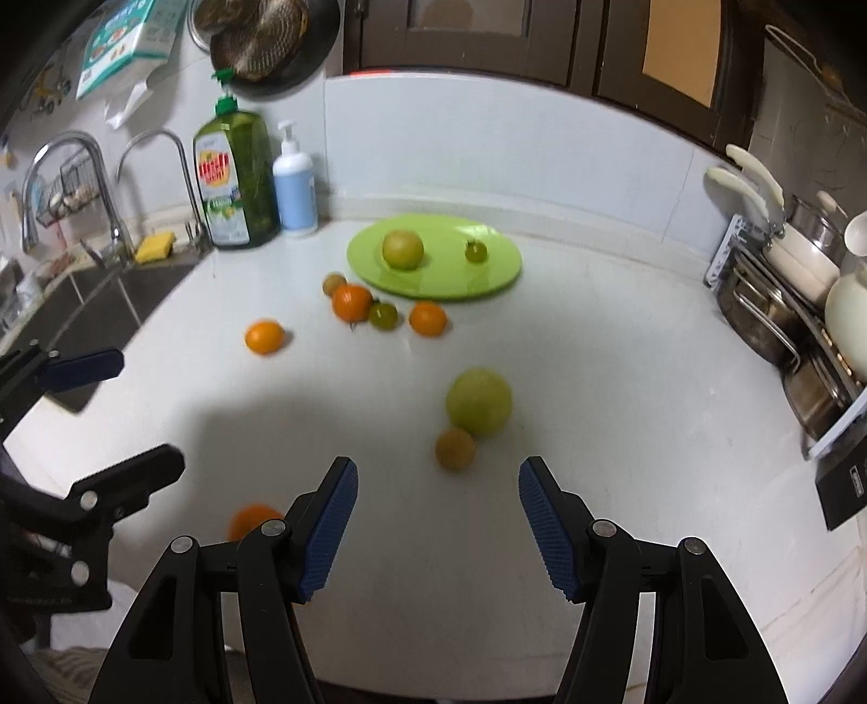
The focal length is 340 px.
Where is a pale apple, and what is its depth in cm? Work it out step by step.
Position in the image: (402, 248)
Opposite edges: (381, 250), (424, 250)
Size in pixels = 424 - 381 = 43 px
Actual size ≈ 5.1 cm
Distance from the camera = focal length · actual size / size in pixels = 340 · 5.1 / 43 = 40.3 cm
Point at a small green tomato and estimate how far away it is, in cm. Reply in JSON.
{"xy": [476, 252], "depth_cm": 40.4}
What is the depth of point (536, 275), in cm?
42.3
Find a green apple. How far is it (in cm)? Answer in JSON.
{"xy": [479, 401], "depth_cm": 22.9}
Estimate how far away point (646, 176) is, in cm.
39.9
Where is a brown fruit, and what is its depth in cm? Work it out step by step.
Position in the image: (455, 448)
Opposite edges: (450, 471), (459, 429)
Size in pixels = √((459 - 450)² + (471 - 429)²) = 43 px
Actual size ≈ 3.0 cm
Distance from the camera = focal length · actual size / size in pixels = 340 · 3.0 / 43 = 23.7 cm
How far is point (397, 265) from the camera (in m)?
0.381
